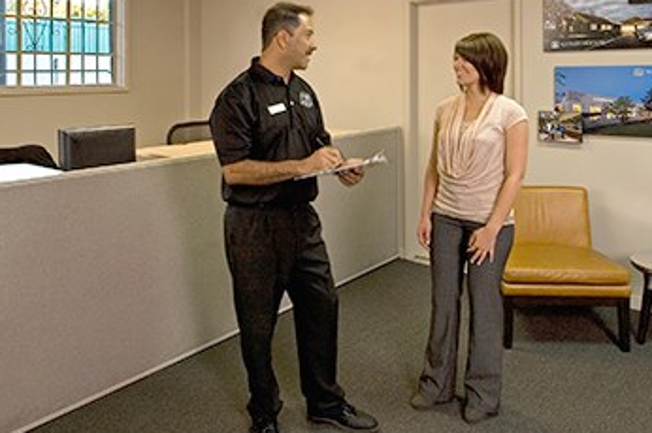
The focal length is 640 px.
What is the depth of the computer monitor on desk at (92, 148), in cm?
276.6
